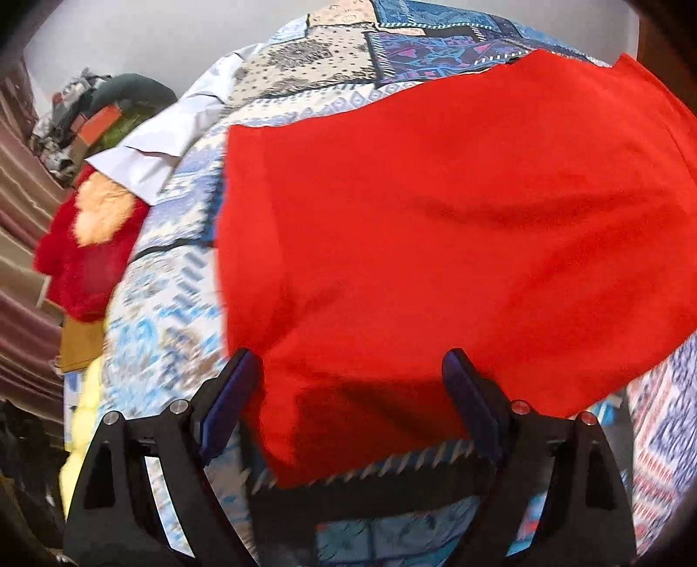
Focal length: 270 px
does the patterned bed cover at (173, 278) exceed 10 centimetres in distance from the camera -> Yes.
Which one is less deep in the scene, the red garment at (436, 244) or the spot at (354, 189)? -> That's the red garment at (436, 244).
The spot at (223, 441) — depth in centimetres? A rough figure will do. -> That's 7 centimetres.
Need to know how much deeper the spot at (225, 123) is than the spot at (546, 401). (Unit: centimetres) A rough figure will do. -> by 18 centimetres
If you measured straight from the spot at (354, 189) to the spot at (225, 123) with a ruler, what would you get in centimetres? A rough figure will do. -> I'd say 24 centimetres.
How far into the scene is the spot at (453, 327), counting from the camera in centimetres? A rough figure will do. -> Looks like 10 centimetres.
